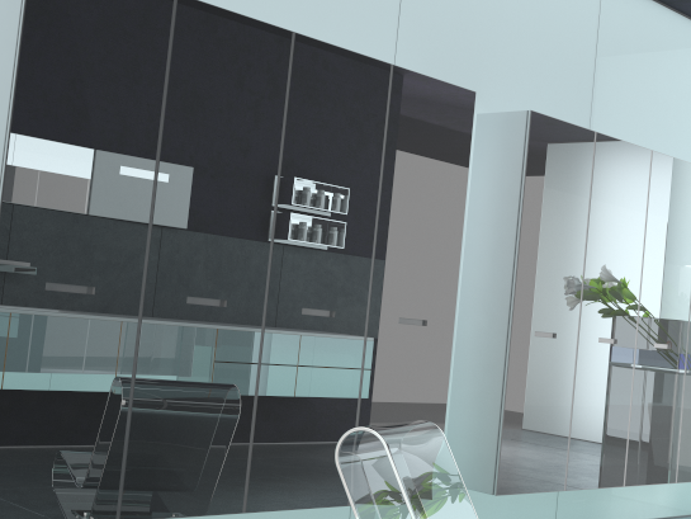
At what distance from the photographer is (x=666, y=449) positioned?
7.78m

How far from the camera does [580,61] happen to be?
7.57 meters

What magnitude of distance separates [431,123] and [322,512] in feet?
7.00

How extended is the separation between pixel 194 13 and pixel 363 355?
1893mm

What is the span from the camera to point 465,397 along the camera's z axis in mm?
6648

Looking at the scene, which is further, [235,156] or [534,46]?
[534,46]

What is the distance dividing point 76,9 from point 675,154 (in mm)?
5457

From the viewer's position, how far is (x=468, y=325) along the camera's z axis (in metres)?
6.69

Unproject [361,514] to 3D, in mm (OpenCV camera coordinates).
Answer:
(63, 991, 4405)

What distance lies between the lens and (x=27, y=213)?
4.25m

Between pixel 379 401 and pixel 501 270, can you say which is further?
pixel 501 270

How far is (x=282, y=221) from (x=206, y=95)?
707 millimetres

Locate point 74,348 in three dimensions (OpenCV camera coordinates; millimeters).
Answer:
(-1073, 351, 4420)

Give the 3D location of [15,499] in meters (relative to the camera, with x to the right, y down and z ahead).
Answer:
(-1.26, 0.91, 4.27)

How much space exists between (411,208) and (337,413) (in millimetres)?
1125

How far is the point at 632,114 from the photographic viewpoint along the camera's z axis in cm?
807

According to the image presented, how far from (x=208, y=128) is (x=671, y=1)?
15.4ft

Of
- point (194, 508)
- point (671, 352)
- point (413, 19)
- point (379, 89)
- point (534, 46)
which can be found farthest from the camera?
point (671, 352)

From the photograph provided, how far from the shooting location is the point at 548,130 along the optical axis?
6656 millimetres

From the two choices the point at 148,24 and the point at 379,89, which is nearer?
the point at 148,24

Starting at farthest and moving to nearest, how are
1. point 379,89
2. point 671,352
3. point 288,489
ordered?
point 671,352, point 379,89, point 288,489

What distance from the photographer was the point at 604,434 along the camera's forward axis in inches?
284

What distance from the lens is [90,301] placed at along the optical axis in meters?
4.46
